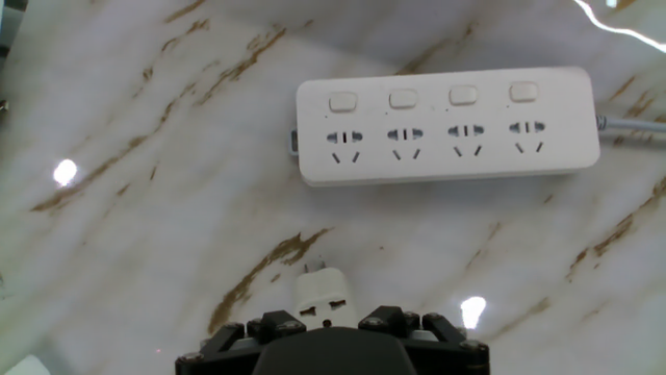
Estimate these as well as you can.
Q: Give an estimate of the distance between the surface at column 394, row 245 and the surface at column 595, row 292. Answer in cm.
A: 14.8
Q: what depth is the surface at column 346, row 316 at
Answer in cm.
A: 30.1
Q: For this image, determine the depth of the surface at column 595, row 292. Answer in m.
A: 0.340
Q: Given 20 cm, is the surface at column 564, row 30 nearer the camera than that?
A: No.
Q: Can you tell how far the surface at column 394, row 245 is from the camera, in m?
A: 0.343
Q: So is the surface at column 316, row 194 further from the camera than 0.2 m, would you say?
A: Yes.
